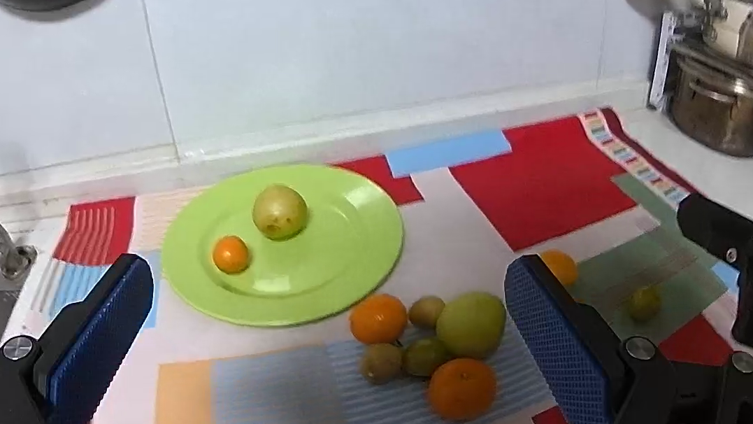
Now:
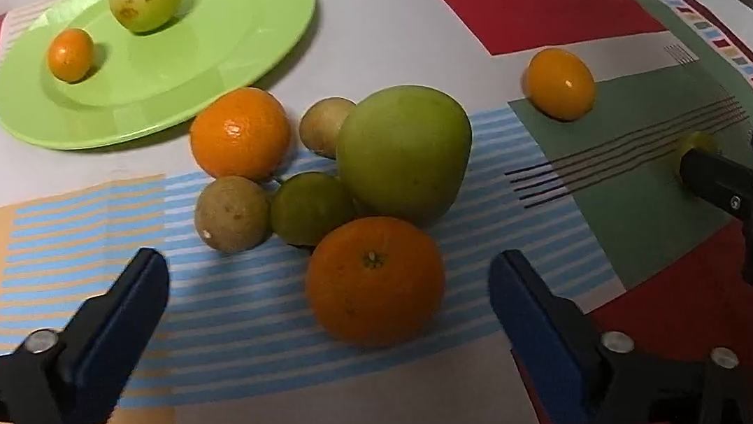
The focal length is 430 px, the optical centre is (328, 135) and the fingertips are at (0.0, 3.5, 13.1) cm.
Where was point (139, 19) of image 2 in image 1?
[280, 232]
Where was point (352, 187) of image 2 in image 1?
[447, 344]
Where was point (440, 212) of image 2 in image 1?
[492, 352]
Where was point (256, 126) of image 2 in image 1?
[392, 315]
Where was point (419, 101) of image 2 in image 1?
[481, 300]
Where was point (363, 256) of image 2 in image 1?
[460, 375]
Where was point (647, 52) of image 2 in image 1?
[621, 229]
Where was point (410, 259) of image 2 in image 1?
[481, 375]
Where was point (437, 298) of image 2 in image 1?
[493, 394]
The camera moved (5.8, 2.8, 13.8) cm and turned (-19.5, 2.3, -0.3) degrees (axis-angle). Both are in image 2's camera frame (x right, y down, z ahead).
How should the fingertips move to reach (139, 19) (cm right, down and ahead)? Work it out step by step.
Match in image 1: (280, 232)
Lens distortion: too large to triangulate
Estimated depth ≈ 23.9 cm
Right of the camera ≈ -11.6 cm
Down from the camera ≈ -7.1 cm
Offset = (right, down, depth) - fingertips = (-11.6, -7.1, 23.9) - (0.0, 3.5, 13.1) = (-11.6, -10.6, 10.8) cm
If I closed now, would that point be between the fingertips? no
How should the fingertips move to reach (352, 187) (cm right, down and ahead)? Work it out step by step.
Match in image 1: (447, 344)
Lens distortion: too large to triangulate
Estimated depth ≈ 14.1 cm
Right of the camera = (x - centre x) · depth / focal length = (352 - 328) · 14.1 / 430 = 0.8 cm
Down from the camera = (y - centre y) · depth / focal length = (187 - 135) · 14.1 / 430 = 1.7 cm
Offset = (right, down, depth) - fingertips = (0.8, 1.7, 14.1) - (0.0, 3.5, 13.1) = (0.8, -1.8, 1.0) cm
If I closed now, would that point be between the fingertips? maybe
